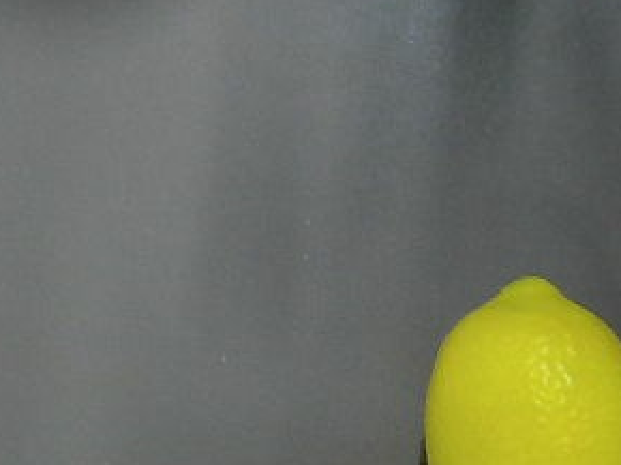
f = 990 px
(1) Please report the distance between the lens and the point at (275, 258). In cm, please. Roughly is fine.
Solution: ~34 centimeters
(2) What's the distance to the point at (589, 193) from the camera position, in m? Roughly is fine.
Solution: ~0.33 meters
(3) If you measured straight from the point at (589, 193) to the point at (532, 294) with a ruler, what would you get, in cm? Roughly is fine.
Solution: ~6 centimeters
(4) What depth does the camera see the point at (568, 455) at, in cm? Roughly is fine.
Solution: ~26 centimeters
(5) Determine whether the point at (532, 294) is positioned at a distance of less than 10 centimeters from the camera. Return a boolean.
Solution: false
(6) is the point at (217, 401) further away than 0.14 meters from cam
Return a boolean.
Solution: true
